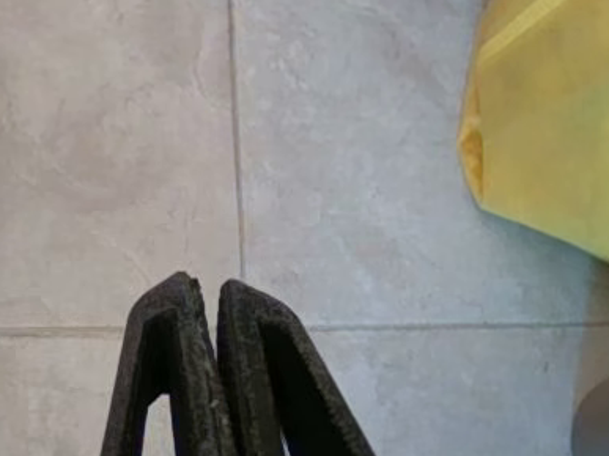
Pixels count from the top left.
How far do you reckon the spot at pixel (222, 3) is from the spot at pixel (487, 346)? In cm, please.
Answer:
30.5 cm
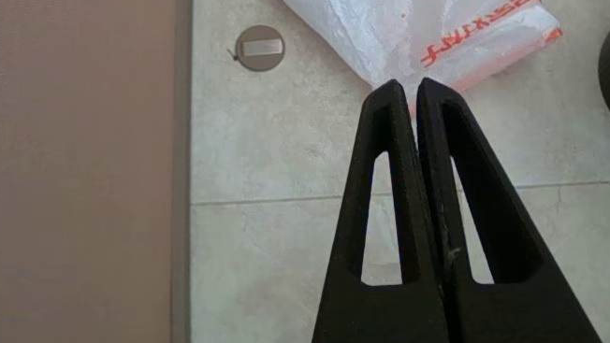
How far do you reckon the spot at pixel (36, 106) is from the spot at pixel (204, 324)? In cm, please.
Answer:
32.6 cm
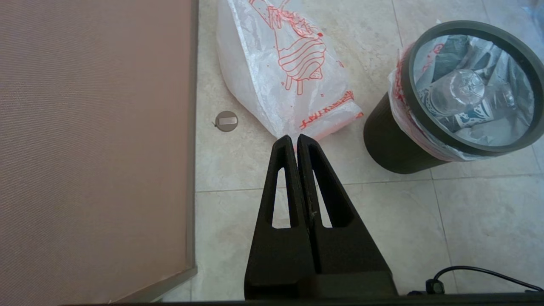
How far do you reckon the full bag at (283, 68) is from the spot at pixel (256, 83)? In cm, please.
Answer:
8.1 cm
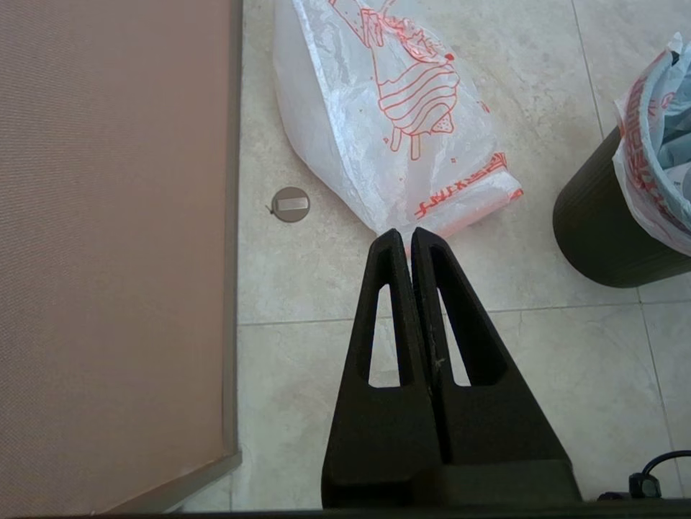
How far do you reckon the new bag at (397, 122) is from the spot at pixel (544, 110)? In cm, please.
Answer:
31.1 cm
